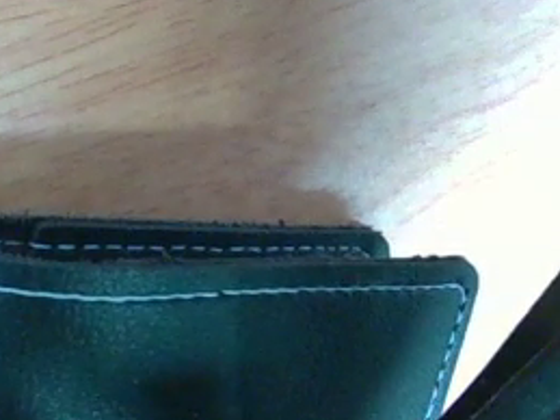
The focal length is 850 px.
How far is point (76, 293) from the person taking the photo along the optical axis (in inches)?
3.26

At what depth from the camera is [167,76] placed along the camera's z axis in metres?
0.102

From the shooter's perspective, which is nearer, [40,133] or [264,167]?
[40,133]

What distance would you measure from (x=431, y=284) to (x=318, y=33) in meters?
0.037

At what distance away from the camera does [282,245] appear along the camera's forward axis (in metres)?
0.114

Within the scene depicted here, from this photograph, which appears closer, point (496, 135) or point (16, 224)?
point (16, 224)

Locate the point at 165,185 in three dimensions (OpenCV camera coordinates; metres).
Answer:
(-0.015, -0.003, 0.107)

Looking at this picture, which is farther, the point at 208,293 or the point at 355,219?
the point at 355,219

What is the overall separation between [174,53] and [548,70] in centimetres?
7.2

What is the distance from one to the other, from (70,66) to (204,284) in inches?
1.13

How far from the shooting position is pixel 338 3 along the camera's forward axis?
0.115 m

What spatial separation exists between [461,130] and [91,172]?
6.4 cm

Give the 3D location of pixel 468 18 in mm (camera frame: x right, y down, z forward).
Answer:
(28, -28, 130)

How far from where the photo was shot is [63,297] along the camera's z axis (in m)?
0.082

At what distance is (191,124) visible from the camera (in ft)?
0.349

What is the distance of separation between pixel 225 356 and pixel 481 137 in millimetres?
65

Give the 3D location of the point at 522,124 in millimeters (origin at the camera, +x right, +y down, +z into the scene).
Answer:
(40, -14, 146)

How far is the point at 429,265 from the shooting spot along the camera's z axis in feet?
0.378

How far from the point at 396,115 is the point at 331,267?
0.108ft

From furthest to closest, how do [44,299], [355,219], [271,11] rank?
1. [355,219]
2. [271,11]
3. [44,299]

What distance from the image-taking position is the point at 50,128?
9.5 centimetres

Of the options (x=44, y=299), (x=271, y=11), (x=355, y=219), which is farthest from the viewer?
(x=355, y=219)

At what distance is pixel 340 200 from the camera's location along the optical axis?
12.6 cm
